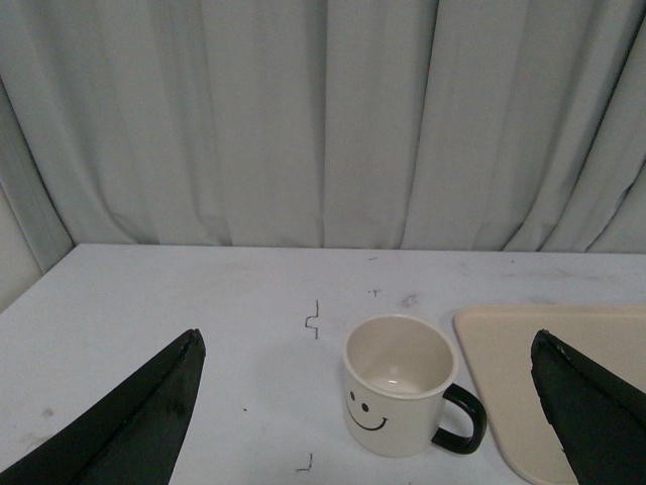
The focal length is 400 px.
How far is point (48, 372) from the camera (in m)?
0.42
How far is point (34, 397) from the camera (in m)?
0.40
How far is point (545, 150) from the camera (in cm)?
52.3
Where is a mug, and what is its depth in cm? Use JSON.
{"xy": [400, 361], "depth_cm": 39.6}
